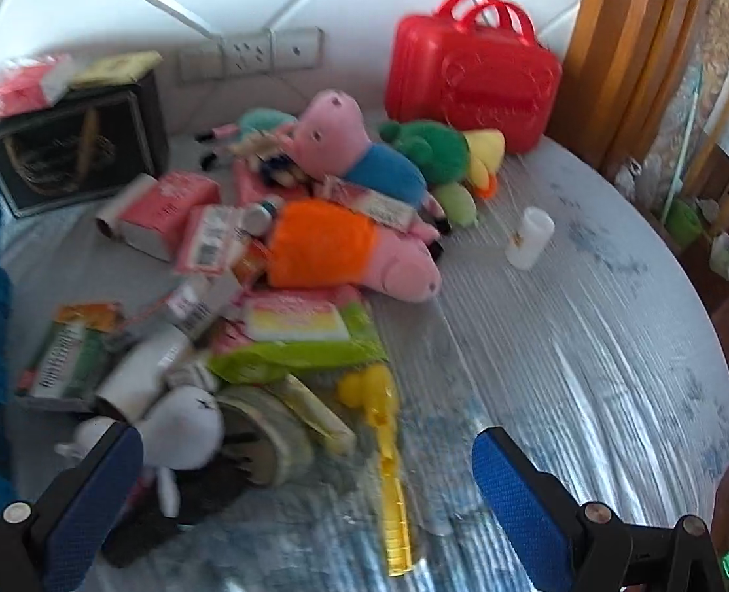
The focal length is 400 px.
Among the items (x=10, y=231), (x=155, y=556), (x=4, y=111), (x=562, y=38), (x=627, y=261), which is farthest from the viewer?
(x=562, y=38)

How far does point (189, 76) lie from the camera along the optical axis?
0.548 meters

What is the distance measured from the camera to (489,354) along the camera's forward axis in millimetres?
432

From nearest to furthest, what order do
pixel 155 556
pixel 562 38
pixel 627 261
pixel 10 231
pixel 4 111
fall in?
pixel 155 556
pixel 4 111
pixel 10 231
pixel 627 261
pixel 562 38

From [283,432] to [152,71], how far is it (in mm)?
507

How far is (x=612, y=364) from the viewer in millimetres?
451

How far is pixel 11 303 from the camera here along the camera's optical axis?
368mm

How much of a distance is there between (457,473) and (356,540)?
112mm

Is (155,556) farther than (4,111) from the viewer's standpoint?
No

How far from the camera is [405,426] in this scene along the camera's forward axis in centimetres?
36.7

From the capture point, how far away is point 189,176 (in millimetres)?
476

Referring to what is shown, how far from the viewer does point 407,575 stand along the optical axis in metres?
0.281

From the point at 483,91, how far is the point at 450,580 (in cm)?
64.2

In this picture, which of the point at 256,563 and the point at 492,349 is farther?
the point at 492,349

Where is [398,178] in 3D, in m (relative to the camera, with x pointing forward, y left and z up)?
(0.437, -0.040, 0.130)

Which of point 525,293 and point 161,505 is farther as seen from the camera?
point 525,293

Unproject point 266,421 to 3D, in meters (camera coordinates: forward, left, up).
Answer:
(0.293, 0.074, -0.097)

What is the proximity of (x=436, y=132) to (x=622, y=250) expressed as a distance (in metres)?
0.391

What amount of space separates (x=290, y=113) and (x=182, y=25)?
0.870 feet

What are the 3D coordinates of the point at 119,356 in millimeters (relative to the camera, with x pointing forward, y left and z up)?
(342, 240, -59)

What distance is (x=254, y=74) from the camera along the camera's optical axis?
1.976ft

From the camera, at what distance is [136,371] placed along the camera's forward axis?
29.4cm

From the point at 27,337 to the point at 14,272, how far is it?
0.131 metres
